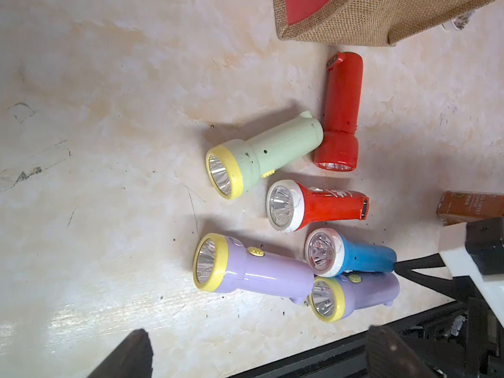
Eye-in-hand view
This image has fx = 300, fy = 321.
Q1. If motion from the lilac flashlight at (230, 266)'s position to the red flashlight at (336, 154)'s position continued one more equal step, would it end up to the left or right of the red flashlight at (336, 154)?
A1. Right

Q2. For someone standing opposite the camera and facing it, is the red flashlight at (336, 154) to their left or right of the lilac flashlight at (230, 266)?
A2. Left

